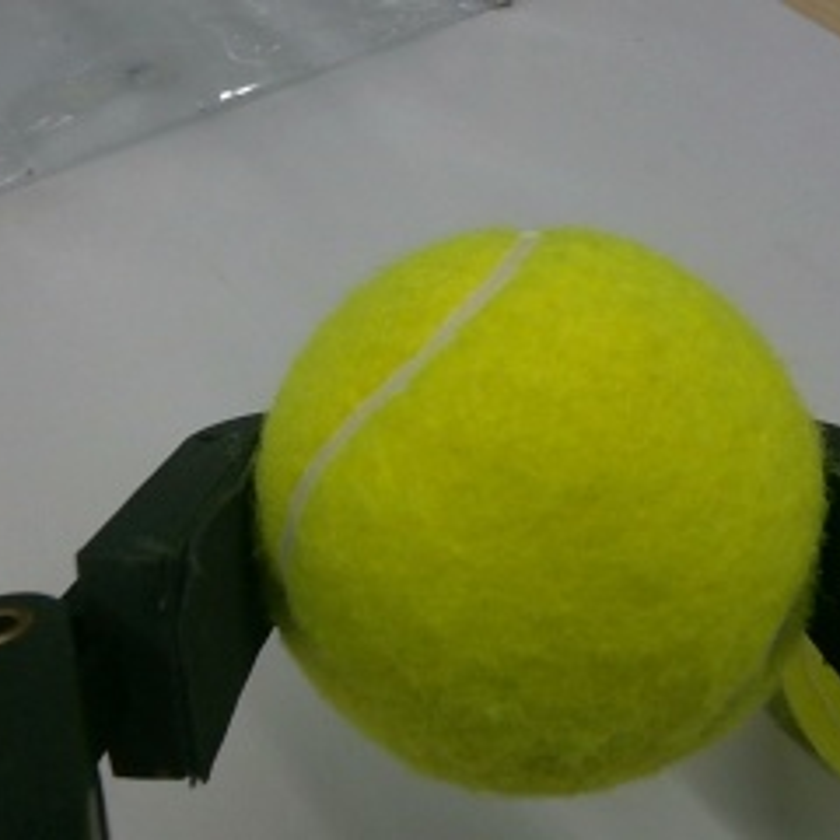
the tennis ball at (540, 456)_width: 5.6 cm
camera range to the tennis ball at (540, 456): 6.6 cm
